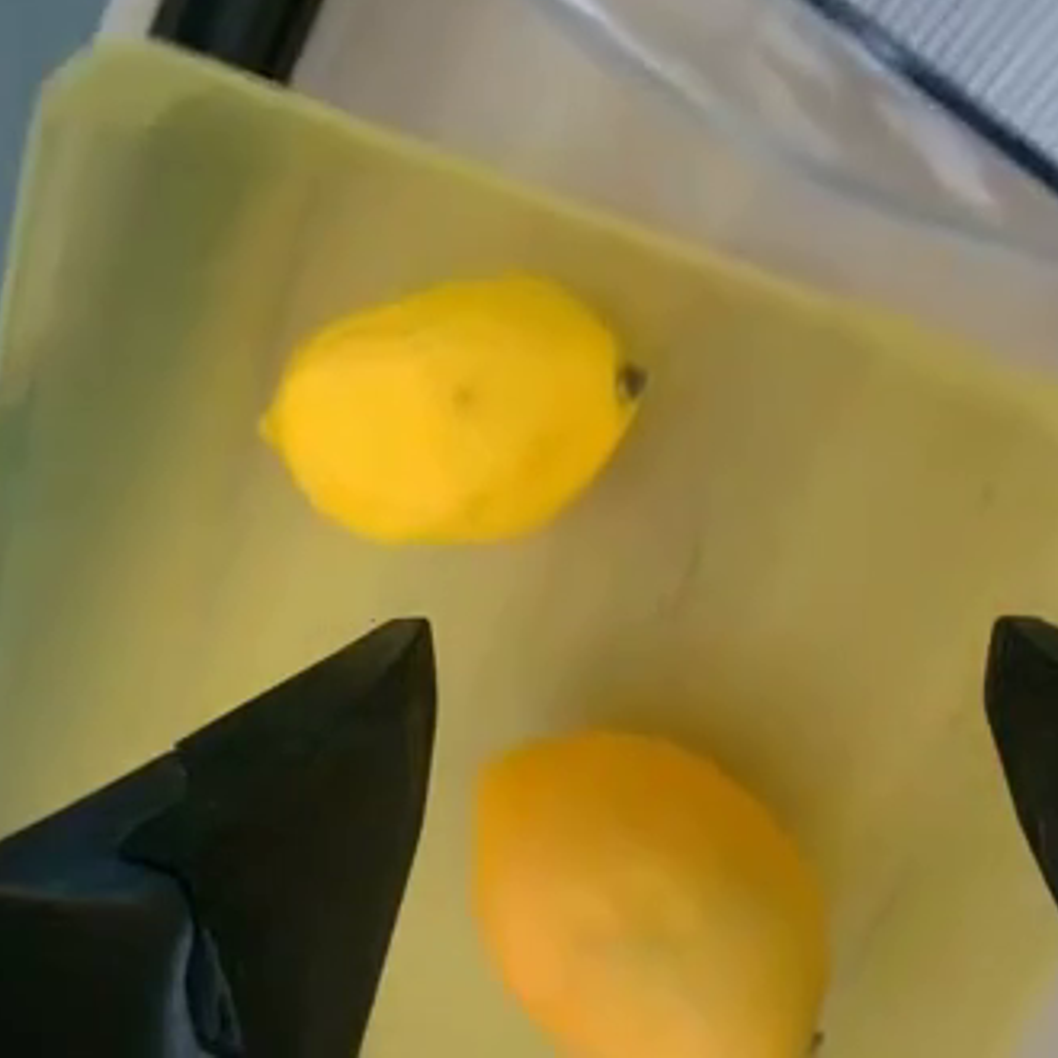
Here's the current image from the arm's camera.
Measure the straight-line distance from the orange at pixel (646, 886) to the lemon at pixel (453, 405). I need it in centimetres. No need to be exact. 9 cm.
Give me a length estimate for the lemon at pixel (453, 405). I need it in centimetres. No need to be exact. 6 cm.
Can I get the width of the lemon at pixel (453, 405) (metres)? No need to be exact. 0.04 m.
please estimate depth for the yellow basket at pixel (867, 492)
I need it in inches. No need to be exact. 8 in.
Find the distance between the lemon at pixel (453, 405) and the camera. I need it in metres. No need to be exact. 0.17 m.
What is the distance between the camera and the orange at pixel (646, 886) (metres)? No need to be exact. 0.18 m.
